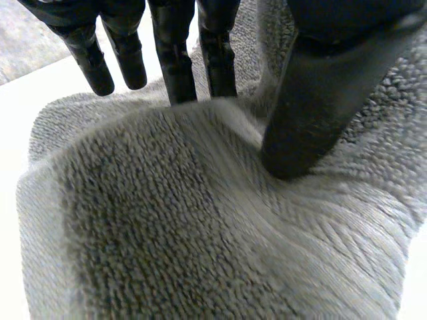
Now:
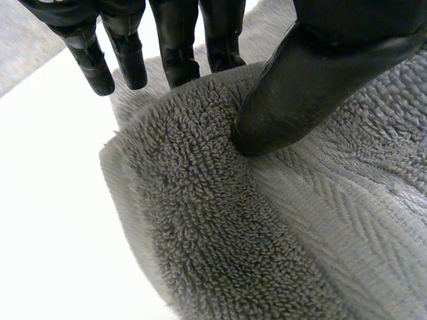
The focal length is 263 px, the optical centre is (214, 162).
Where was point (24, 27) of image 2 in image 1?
out of view
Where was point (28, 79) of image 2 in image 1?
out of view
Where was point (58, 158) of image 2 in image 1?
out of view
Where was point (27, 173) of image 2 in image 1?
out of view
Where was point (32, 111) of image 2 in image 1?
out of view
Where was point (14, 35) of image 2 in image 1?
out of view
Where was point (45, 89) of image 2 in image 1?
out of view
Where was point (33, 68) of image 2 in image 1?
out of view
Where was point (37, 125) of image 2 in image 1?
out of view
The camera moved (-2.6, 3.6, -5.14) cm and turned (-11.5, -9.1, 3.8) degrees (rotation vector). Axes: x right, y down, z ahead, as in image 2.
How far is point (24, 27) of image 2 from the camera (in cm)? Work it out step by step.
In image 1: out of view, so can't triangulate
Depth by eye ≈ 51.1 cm
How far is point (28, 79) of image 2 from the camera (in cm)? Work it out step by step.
In image 1: out of view, so can't triangulate
Depth by eye ≈ 51.7 cm
